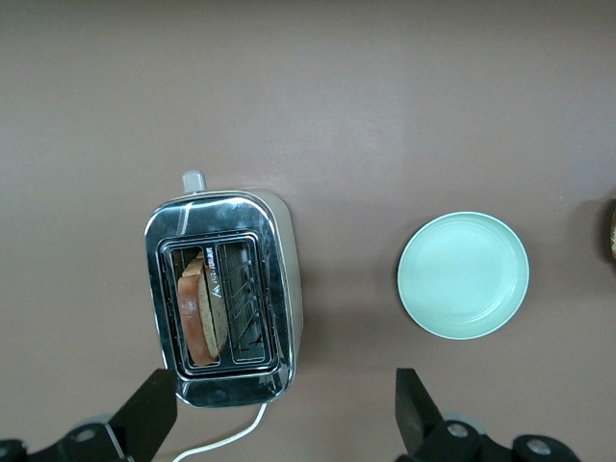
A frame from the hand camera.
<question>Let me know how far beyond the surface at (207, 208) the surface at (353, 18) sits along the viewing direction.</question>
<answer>Approximately 14.5 cm</answer>
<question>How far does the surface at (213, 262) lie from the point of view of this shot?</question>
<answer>Approximately 41.1 cm</answer>
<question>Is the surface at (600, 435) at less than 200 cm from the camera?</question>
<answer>Yes</answer>
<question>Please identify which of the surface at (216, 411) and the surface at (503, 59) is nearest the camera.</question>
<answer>The surface at (503, 59)</answer>
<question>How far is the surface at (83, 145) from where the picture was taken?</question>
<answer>Approximately 58.5 cm</answer>
